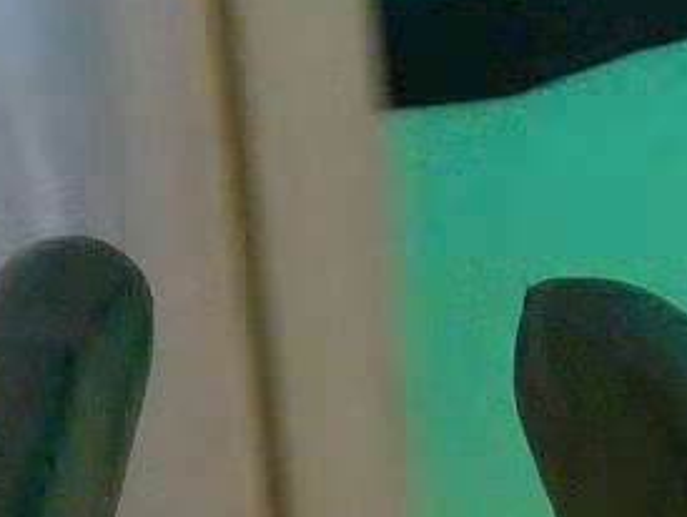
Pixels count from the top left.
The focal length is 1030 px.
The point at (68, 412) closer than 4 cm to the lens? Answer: No
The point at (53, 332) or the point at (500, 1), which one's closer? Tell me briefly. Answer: The point at (53, 332) is closest.
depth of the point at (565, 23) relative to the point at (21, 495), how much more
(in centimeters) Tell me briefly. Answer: It's 10.2 cm deeper.
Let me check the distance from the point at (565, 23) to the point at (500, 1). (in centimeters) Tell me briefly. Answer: Around 1.2 cm, point to point.
